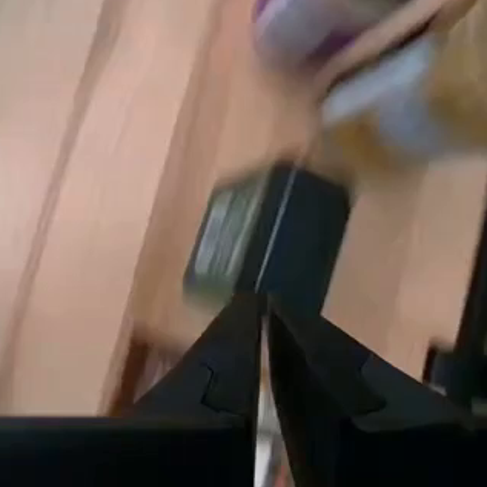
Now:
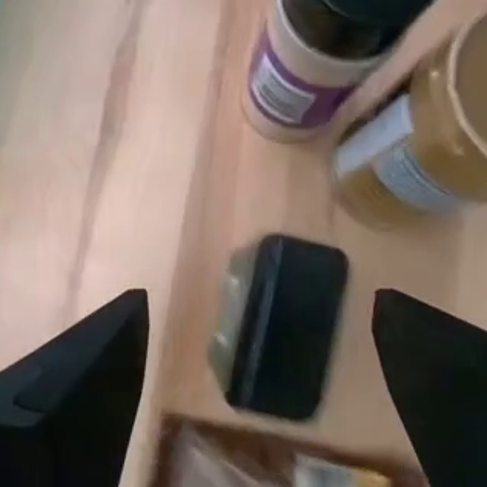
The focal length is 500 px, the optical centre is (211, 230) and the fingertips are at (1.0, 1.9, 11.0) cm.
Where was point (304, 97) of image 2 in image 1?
[310, 38]
